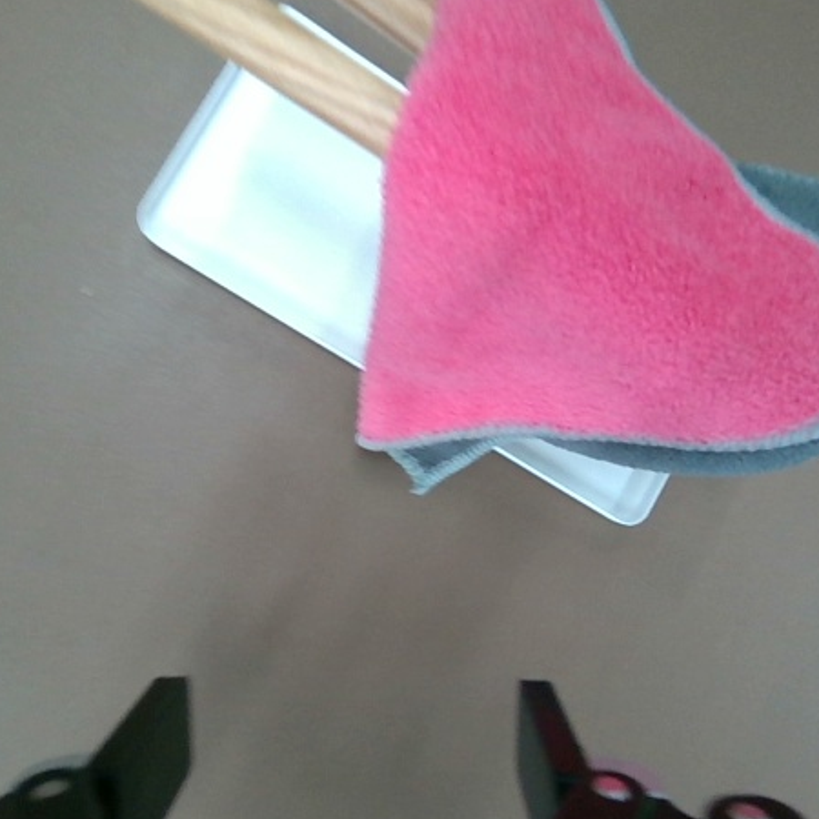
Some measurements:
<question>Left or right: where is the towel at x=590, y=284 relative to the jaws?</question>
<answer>right</answer>
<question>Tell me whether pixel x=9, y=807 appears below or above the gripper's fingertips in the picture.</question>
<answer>below</answer>
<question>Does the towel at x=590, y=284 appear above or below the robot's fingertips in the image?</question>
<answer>above</answer>
